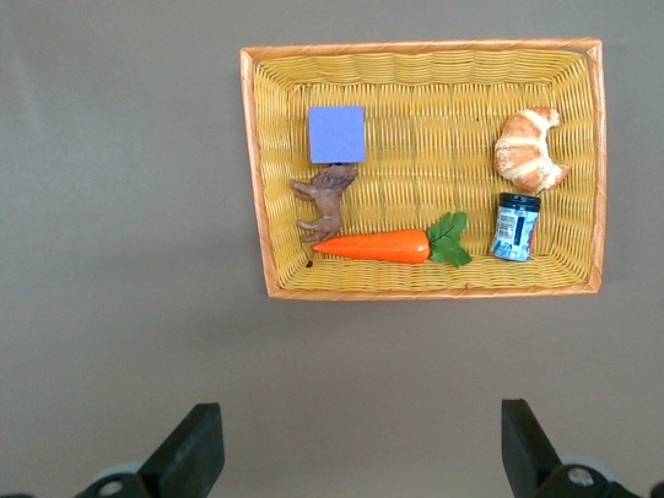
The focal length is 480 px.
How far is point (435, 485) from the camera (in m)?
0.663
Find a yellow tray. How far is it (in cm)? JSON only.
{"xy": [437, 98], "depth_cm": 57.5}
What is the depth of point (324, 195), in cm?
57.4
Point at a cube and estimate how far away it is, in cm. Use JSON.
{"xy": [336, 128], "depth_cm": 52.9}
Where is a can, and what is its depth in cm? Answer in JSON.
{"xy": [519, 209], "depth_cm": 56.2}
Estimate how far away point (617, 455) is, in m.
0.654
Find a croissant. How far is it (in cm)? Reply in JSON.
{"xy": [522, 162], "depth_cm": 55.2}
